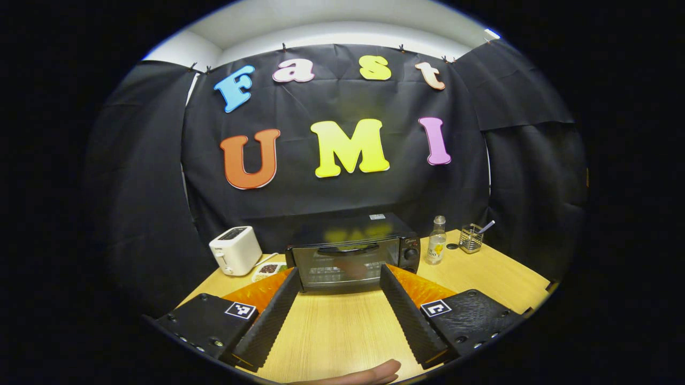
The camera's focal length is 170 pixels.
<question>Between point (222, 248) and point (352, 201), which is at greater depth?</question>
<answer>point (352, 201)</answer>
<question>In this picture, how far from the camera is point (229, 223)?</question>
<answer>roughly 0.682 metres</answer>
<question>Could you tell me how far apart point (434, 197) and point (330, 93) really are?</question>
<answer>roughly 0.767 metres</answer>
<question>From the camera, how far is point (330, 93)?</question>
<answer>roughly 0.697 metres</answer>
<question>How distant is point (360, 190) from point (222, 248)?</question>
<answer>roughly 0.598 metres</answer>
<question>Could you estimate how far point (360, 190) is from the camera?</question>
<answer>roughly 0.729 metres</answer>
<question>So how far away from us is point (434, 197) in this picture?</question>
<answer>roughly 0.745 metres</answer>
